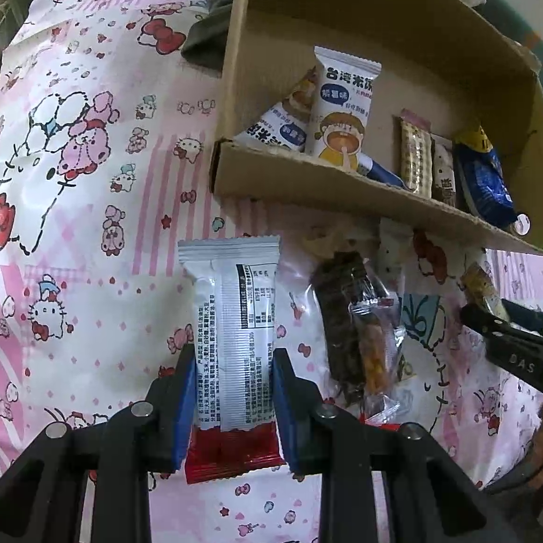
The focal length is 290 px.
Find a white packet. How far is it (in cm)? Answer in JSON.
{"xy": [232, 272], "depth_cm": 11.4}
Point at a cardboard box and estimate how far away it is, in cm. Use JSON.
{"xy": [277, 40], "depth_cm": 16.7}
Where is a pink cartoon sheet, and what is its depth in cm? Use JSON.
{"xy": [68, 300], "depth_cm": 14.9}
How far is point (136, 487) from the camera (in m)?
0.050
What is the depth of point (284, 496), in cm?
14.3
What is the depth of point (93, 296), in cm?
15.3
